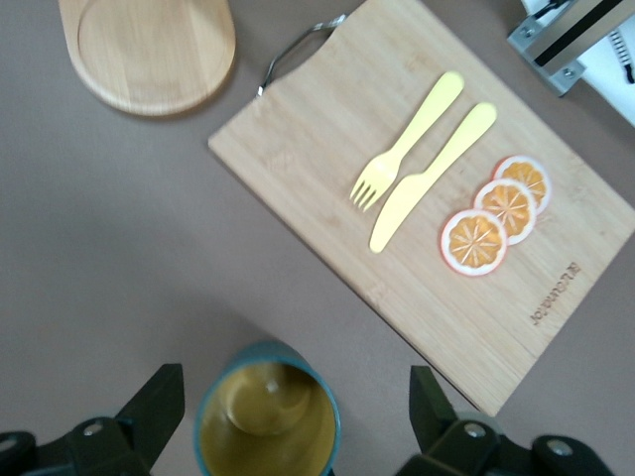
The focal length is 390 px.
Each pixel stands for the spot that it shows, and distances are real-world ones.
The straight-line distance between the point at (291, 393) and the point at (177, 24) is 32.6 centimetres.
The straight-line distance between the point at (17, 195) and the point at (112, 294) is 10.9 centimetres.
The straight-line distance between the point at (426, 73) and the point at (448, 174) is 9.5 centimetres.
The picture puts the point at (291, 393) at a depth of 30.4 centimetres.
